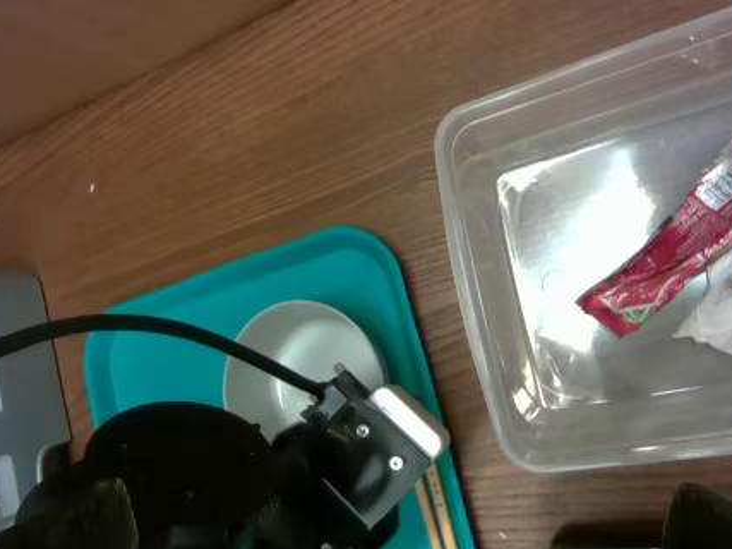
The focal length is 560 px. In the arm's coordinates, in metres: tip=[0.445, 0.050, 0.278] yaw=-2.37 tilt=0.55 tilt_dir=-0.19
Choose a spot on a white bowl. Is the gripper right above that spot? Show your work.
White bowl: at (300, 331)
Going straight down, the gripper lands at: (541, 367)
Offset right in the image: about -0.172 m
Offset up in the image: about 0.021 m
Image right, in the arm's axes = (cos(yaw), sin(yaw)) = (cos(-2.37), sin(-2.37)) = (-0.717, -0.697)
Image up, in the arm's axes = (-sin(yaw), cos(yaw)) = (0.697, -0.717)
Move = offset right * image right + offset up * image up = -0.172 * (-0.717, -0.697) + 0.021 * (0.697, -0.717) = (0.138, 0.105) m
New position = tip + move = (0.445, 0.050) + (0.138, 0.105) = (0.583, 0.155) m
Distance to move = sqrt(0.138^2 + 0.105^2) = 0.173 m
Lined up (within 0.02 m)? 0.173 >= 0.02, so no
